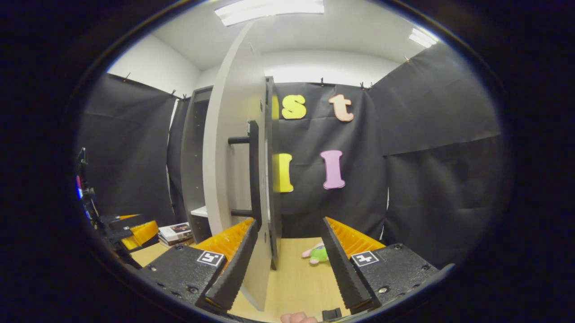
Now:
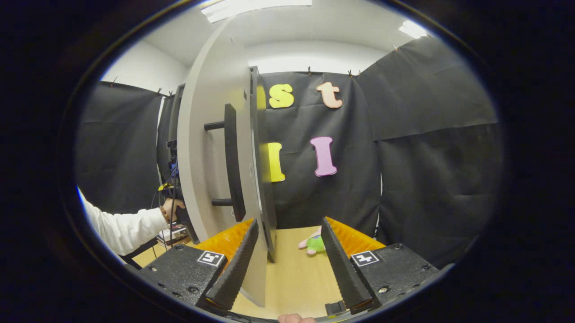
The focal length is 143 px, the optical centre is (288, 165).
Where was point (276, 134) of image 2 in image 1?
[288, 145]
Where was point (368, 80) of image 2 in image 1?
[379, 93]
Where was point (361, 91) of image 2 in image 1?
[372, 105]
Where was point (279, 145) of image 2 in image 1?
[289, 156]
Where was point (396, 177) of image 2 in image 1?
[403, 192]
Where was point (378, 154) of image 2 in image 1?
[386, 168]
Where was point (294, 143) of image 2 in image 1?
[305, 155]
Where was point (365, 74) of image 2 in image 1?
[377, 87]
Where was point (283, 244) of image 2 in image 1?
[287, 253]
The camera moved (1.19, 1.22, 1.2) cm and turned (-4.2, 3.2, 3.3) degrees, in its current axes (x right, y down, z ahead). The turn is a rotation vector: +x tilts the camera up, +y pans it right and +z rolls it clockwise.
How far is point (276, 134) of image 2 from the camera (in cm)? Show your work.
Match in image 1: (288, 145)
Lens distortion: small
With the camera's turn undone = (288, 145) rotated by (4.2, -3.2, -3.3) degrees = (278, 134)
Disparity in x = 278 − 276 = 2 px, too small to triangulate
Depth ≈ 93.8 cm
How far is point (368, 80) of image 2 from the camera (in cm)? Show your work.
Match in image 1: (379, 93)
Lens distortion: too large to triangulate
Depth ≈ 81.4 cm
